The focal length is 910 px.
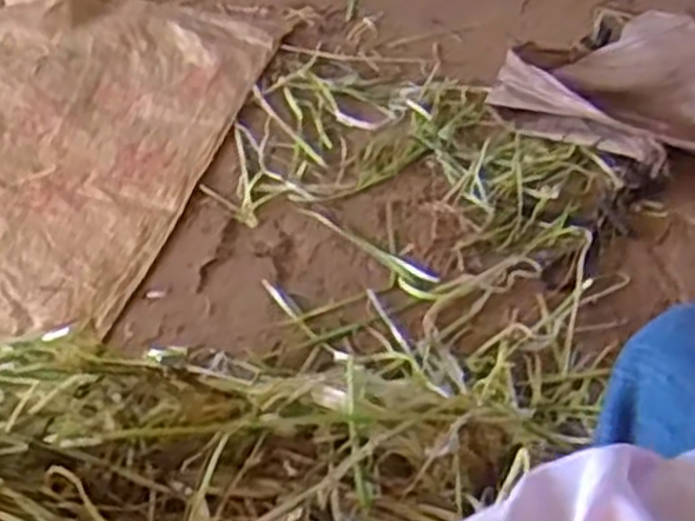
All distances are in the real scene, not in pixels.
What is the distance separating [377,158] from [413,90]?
0.162 m

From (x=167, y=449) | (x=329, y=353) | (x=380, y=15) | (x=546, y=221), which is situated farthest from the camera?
(x=380, y=15)

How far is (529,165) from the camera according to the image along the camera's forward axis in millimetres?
1262

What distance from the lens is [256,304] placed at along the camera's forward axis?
1120 mm

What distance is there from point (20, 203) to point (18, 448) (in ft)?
2.446

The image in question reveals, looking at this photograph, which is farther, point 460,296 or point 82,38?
point 82,38

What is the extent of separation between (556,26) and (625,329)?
0.717 metres

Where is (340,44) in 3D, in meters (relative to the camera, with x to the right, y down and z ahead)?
(-0.012, -0.364, 1.527)

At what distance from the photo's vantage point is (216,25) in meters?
1.554

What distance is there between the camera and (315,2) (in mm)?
1616

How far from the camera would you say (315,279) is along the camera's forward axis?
3.748 ft

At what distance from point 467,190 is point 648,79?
32.7 cm

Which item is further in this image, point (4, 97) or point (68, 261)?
point (4, 97)

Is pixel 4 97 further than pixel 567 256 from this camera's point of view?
Yes

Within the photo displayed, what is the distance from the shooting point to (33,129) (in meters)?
1.374

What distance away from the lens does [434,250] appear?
1176 millimetres

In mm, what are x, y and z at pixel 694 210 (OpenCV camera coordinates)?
(454, -65, 1180)

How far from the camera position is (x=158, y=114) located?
1.386 meters

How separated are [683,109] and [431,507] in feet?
2.969

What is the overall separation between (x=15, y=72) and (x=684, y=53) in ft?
3.431

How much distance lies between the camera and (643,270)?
1128 mm

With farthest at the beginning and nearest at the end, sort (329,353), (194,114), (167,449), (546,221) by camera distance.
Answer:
(194,114), (546,221), (329,353), (167,449)

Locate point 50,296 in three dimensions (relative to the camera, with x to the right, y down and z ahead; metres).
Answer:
(-0.370, 0.044, 1.154)
